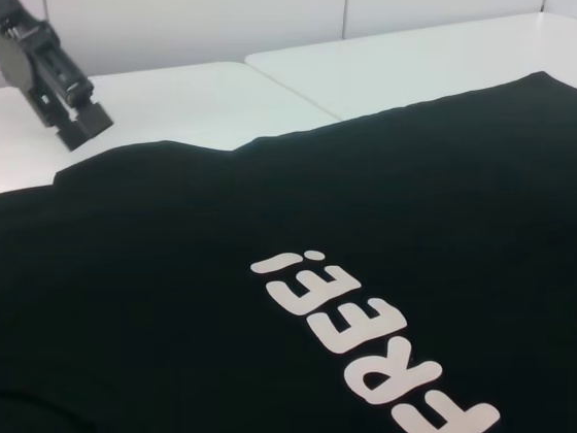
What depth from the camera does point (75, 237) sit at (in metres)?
0.42

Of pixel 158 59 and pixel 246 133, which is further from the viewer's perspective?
pixel 158 59

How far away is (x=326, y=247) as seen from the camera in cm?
42.2

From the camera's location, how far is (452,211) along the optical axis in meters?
0.47

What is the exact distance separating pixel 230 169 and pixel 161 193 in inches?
2.65

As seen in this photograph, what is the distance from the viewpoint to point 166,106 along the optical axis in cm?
66.0

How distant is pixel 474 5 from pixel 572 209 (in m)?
0.62

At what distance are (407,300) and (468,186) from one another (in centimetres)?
17.4

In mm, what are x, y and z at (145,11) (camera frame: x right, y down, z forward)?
(-175, -251, 773)

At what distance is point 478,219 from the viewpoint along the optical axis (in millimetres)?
465

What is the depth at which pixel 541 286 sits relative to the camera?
1.292ft

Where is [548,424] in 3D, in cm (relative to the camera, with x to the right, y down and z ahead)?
(12.2, 9.8, 29.4)

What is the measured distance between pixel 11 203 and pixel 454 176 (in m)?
0.35

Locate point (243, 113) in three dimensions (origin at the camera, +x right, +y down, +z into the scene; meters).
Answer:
(-0.046, -0.106, 0.647)

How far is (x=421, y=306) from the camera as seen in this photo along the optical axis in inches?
14.55

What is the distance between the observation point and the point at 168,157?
21.10 inches

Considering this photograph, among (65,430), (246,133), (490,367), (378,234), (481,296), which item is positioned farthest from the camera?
(246,133)

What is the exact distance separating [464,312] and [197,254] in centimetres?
17.2

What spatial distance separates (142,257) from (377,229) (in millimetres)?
164

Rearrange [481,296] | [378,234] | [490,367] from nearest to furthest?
[490,367] < [481,296] < [378,234]

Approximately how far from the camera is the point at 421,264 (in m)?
0.41

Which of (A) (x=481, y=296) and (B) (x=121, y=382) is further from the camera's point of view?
(A) (x=481, y=296)

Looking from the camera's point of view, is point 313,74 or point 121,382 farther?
point 313,74
